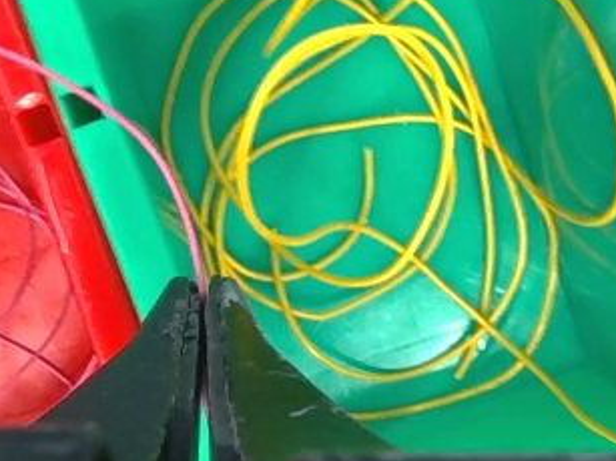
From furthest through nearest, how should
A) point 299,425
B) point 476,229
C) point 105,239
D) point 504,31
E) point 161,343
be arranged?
point 476,229 → point 504,31 → point 105,239 → point 161,343 → point 299,425

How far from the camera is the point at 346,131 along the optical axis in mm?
229

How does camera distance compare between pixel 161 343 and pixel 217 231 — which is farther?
pixel 217 231

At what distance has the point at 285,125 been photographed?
22.7 centimetres

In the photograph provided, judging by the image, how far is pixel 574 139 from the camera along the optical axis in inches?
7.88

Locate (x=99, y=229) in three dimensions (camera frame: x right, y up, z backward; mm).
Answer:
(-42, 0, -153)

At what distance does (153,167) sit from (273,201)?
75 mm

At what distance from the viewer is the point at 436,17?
0.217m

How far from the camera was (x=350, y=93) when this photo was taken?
0.746 feet

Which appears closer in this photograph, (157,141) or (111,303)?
(111,303)

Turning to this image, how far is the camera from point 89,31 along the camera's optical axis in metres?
0.146

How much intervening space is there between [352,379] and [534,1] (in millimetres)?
118

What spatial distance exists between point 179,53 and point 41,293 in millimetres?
82

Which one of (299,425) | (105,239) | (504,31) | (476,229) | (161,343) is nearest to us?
(299,425)

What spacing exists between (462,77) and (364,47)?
0.028 m

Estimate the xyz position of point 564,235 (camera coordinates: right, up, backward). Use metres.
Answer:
(0.070, -0.001, -0.228)

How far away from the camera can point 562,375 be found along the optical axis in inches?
9.40

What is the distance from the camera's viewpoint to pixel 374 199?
23.3cm

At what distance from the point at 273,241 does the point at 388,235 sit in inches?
1.36

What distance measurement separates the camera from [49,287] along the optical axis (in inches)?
8.92

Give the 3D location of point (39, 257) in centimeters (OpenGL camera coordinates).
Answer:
(-8.0, -0.8, -22.5)

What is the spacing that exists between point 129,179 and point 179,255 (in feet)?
0.062

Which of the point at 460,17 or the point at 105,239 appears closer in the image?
the point at 105,239
